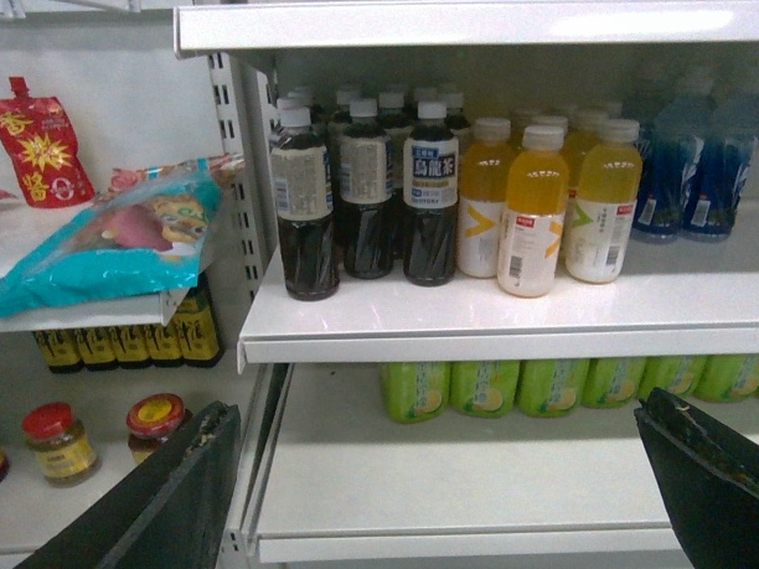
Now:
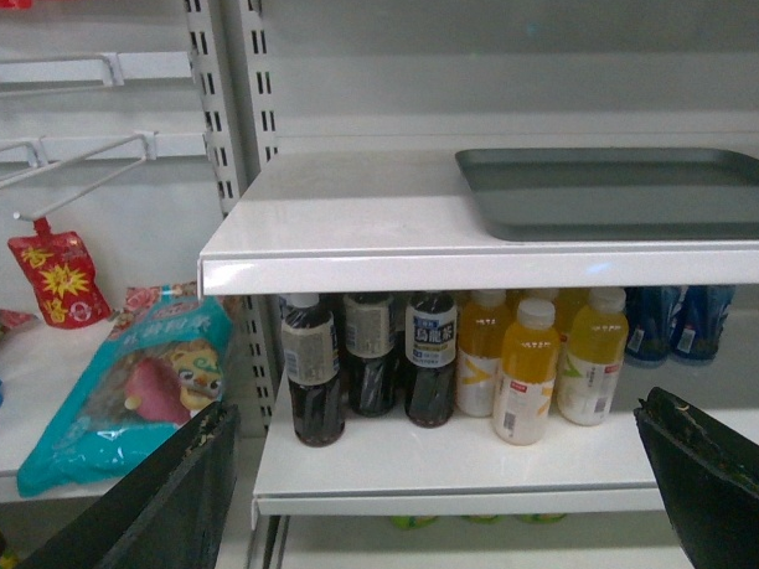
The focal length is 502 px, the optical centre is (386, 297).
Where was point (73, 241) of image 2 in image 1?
[54, 108]
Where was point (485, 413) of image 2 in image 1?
[489, 272]
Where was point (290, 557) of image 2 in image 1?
[285, 449]
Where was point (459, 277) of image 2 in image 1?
[460, 30]
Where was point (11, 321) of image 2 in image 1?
out of view
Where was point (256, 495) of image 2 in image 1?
[242, 337]
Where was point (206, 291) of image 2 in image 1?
[183, 45]
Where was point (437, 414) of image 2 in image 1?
[437, 272]
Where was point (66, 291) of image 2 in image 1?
[47, 165]
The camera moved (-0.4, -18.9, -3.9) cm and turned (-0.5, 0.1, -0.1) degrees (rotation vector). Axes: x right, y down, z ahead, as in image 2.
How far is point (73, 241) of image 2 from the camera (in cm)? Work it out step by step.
Match in image 1: (54, 108)
Lens distortion: small
Corrected for the turn = (54, 108) rotated by (0.5, -0.1, 0.1) degrees = (52, 102)
Shift in y = 102 - 241 = -139 px
Pixels from centre = 102 - 297 = -195 px
Depth = (focal length * move down - pixels from centre * move ahead) / shift = (502 * (-18.9) - (-195) * (-3.9)) / (-139) = (-9487.8 - 760.5) / (-139) = -10248.3 / (-139) = 73.7 cm
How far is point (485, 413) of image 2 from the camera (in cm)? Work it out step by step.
Match in image 1: (489, 272)
Lens distortion: small
Corrected for the turn = (489, 272) rotated by (0.5, -0.1, 0.1) degrees = (488, 268)
Shift in y = 268 - 413 = -145 px
Pixels from centre = 268 - 297 = -29 px
Depth = (focal length * move down - pixels from centre * move ahead) / shift = (502 * (-18.9) - (-29) * (-3.9)) / (-145) = (-9487.8 - 113.1) / (-145) = -9600.9 / (-145) = 66.2 cm
